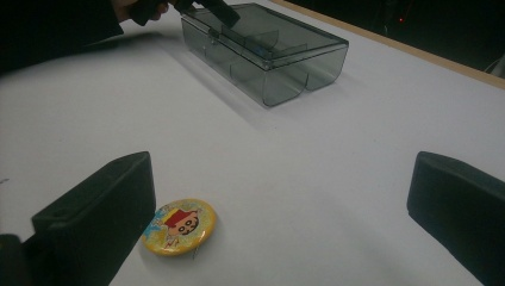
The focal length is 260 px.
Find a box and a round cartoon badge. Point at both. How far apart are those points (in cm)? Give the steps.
Box: at (279, 57), depth ≈ 23.8 cm
Round cartoon badge: at (179, 229), depth ≈ 14.9 cm
Gap across the image ≈ 14.5 cm
Depth gap = 23.8 - 14.9 = 8.9 cm
Distance = √(gap across the image² + depth gap²) = √(14.5² + 8.9²) = 17.0 cm
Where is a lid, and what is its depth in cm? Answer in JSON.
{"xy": [274, 39], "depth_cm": 37.5}
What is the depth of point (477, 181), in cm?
6.5
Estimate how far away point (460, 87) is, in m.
0.328
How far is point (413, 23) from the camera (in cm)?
173.1
